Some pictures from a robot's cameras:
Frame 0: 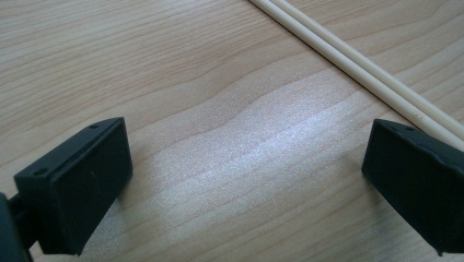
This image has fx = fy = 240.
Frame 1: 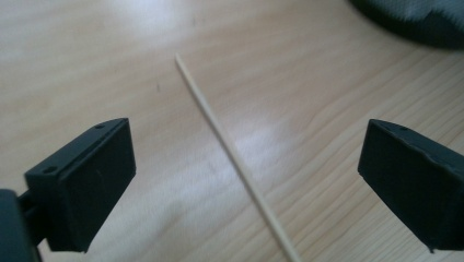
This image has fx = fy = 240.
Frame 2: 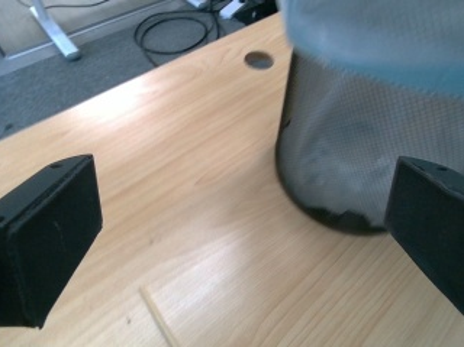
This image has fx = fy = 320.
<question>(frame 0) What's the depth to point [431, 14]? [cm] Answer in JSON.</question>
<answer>{"result_cm": 13.4}</answer>
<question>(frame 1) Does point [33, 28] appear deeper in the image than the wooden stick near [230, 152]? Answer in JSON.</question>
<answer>{"result": true}</answer>
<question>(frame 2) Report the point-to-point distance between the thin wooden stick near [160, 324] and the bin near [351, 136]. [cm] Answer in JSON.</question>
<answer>{"result_cm": 23.8}</answer>
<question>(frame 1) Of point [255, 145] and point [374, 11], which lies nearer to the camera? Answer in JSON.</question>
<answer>{"result": "point [255, 145]"}</answer>
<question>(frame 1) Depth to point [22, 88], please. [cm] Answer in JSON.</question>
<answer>{"result_cm": 17.7}</answer>
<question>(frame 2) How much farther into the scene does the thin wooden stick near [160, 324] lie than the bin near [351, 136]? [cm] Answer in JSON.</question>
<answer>{"result_cm": 3.9}</answer>
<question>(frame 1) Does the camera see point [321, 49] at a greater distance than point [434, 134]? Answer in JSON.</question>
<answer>{"result": true}</answer>
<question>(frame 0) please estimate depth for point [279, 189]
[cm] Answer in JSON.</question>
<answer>{"result_cm": 9.5}</answer>
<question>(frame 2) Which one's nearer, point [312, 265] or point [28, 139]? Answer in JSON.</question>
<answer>{"result": "point [312, 265]"}</answer>
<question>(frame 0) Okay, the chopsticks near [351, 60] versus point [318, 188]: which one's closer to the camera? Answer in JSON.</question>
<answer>{"result": "point [318, 188]"}</answer>
